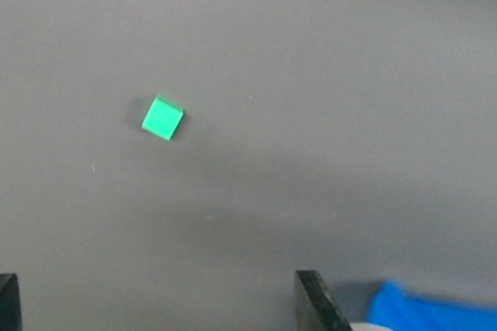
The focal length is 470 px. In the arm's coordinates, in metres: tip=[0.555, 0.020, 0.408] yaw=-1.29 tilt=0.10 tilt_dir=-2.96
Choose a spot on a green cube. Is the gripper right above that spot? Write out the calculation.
Green cube: pixel (163, 118)
Spot straight below the gripper: (183, 111)
Gap right in the image ~ -0.025 m
Gap up in the image ~ -0.006 m
Image right, in the arm's axes = (cos(yaw), sin(yaw)) = (cos(-1.29), sin(-1.29)) = (0.277, -0.961)
Image up, in the arm's axes = (-sin(yaw), cos(yaw)) = (0.961, 0.277)
Move = gap right * image right + gap up * image up = -0.025 * (0.277, -0.961) + (-0.006) * (0.961, 0.277) = (-0.013, 0.022) m
New position = tip + move = (0.555, 0.020) + (-0.013, 0.022) = (0.542, 0.042) m
Distance to move = sqrt((-0.013)**2 + 0.022**2) = 0.026 m
Lined up (within 0.02 m)? 0.026 >= 0.02, so no
